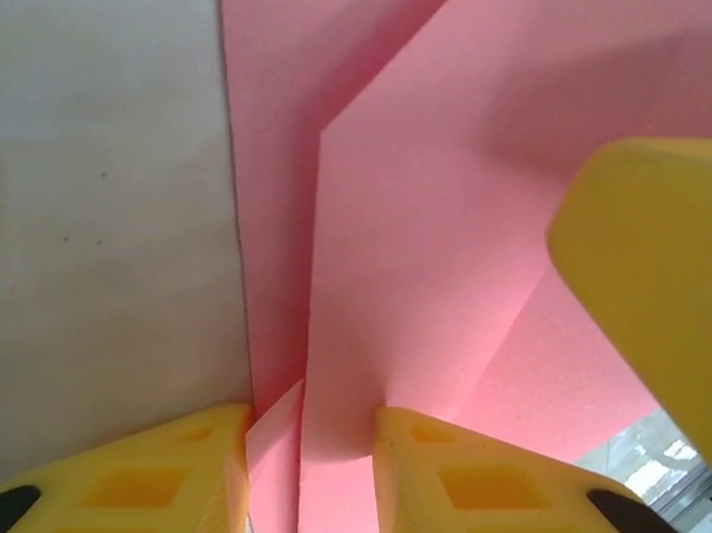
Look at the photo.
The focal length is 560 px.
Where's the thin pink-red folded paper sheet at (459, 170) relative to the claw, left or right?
Right.
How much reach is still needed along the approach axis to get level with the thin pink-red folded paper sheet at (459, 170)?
0.3 in.
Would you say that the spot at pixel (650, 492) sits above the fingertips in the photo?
No.
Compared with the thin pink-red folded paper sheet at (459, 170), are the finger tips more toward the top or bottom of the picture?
Bottom.
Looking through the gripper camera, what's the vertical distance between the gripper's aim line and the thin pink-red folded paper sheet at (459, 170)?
Up by 1.7 in.
